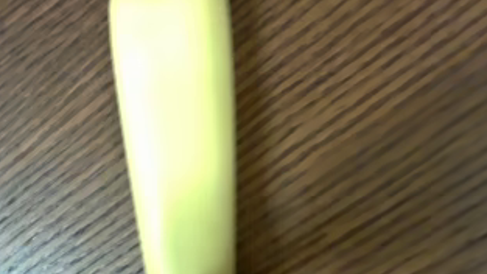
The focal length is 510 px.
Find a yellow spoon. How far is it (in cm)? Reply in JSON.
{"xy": [171, 28], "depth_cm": 8.3}
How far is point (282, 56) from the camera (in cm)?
9.6
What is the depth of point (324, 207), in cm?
9.8
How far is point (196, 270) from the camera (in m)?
0.094
